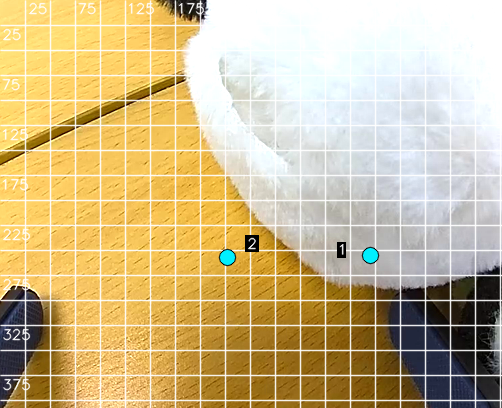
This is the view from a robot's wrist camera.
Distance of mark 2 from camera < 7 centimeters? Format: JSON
{"result": false}

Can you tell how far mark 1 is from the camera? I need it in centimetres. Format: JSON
{"result_cm": 8.3}

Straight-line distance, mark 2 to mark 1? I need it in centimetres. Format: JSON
{"result_cm": 4.9}

